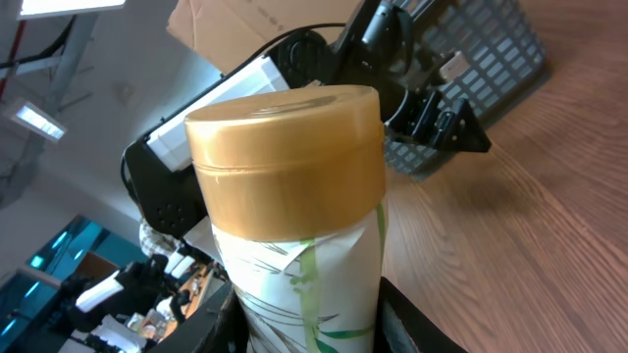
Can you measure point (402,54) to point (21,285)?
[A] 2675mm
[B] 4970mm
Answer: B
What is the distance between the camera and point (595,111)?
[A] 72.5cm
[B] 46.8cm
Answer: B
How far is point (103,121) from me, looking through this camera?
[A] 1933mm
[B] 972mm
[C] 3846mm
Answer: C
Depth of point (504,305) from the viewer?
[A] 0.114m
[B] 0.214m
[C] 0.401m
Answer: C
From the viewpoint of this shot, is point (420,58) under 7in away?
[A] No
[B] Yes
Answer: A
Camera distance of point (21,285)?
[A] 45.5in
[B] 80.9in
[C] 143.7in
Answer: C
